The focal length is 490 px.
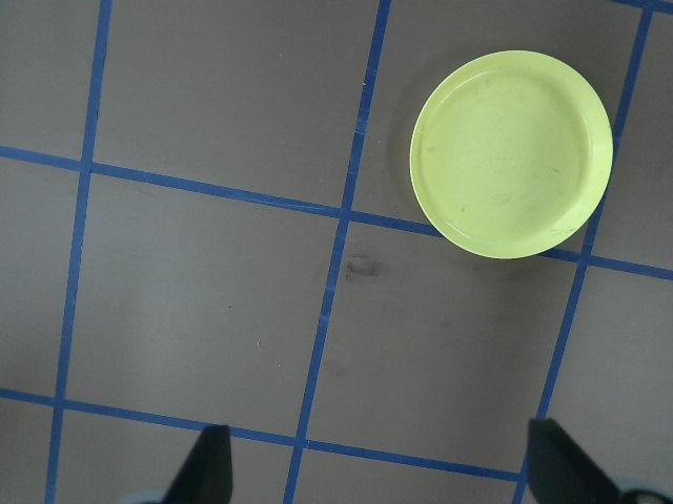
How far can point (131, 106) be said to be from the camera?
1.453 ft

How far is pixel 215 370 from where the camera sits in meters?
0.48

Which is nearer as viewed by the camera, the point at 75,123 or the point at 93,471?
the point at 75,123

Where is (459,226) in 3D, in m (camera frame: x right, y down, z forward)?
(0.112, -0.024, 0.460)

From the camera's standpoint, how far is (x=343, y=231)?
18.31 inches

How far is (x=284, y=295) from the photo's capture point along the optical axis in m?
0.47

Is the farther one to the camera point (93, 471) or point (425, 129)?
point (93, 471)

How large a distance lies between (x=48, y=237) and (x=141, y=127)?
5.46 inches

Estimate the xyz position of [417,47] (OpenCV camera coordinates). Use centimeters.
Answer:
(7.0, -18.4, 43.9)

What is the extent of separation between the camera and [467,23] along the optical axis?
437mm

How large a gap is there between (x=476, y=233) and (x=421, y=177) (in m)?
0.08

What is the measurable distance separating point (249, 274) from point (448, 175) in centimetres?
21.1

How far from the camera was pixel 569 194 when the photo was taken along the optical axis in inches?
18.04

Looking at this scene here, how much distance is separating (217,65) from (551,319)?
401mm

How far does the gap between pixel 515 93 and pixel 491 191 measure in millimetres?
90

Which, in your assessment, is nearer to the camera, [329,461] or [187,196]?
[187,196]

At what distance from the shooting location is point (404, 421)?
0.50 metres

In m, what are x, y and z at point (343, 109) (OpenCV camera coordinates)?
(0.002, -0.130, 0.447)

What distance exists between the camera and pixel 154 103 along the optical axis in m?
0.44

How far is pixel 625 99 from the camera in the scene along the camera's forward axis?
0.45 meters

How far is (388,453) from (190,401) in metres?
0.21
